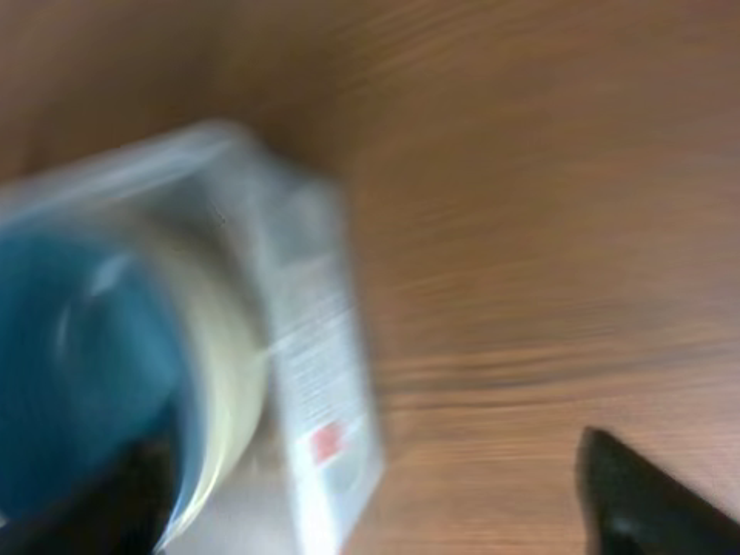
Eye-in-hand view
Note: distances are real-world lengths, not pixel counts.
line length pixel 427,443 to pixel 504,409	46 mm
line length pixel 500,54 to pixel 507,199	68 mm
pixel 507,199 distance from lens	239 mm
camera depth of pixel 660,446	226 mm
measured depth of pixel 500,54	234 mm
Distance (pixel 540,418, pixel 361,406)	90 mm
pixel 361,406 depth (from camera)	265 mm
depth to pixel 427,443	267 mm
